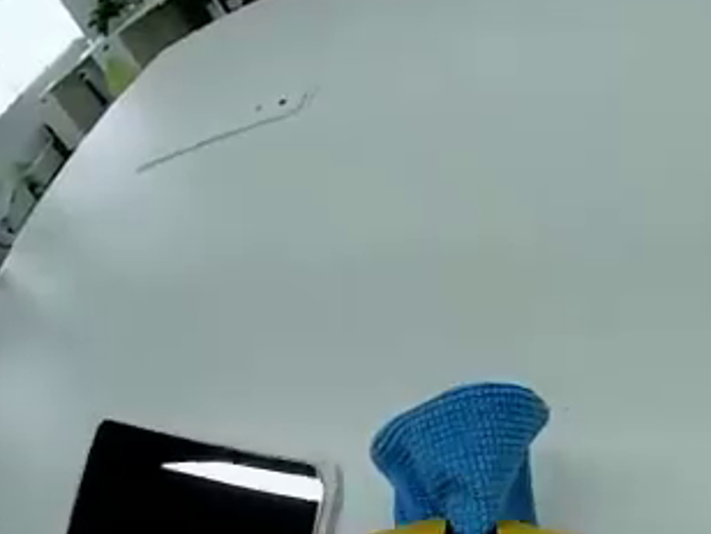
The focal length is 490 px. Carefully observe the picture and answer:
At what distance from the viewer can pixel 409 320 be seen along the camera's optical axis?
26.4 centimetres

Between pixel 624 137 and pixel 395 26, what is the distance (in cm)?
35.3

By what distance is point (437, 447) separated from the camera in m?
0.104

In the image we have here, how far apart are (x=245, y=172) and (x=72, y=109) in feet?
16.321

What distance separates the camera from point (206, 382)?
0.310 m

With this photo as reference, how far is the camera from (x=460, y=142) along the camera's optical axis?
0.339m

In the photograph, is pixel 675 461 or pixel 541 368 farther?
pixel 541 368

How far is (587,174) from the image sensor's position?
0.883ft

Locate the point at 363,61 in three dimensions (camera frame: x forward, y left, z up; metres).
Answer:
(0.501, -0.002, 0.226)

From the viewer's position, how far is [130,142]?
2.405 ft

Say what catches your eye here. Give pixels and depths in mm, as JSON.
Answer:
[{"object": "table", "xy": [649, 206], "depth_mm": 235}, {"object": "blue cloth", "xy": [460, 456], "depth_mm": 100}]

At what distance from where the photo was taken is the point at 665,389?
0.177 meters

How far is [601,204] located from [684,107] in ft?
0.375

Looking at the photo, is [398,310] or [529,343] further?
[398,310]

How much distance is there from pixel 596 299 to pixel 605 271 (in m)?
0.018

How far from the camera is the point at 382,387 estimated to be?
0.247 metres

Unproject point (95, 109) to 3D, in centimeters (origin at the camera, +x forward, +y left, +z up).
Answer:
(437.1, 276.3, 164.5)

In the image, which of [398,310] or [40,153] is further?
[40,153]
